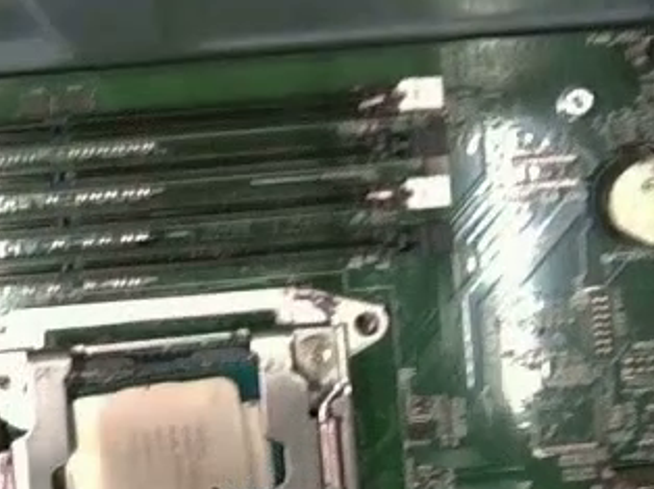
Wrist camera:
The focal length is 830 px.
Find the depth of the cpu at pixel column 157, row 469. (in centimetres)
18.1 centimetres
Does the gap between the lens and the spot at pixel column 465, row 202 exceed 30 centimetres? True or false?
False
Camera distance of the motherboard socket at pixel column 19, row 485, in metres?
0.175 metres
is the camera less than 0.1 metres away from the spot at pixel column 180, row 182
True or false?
False
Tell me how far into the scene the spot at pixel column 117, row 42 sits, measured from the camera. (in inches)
6.5 inches
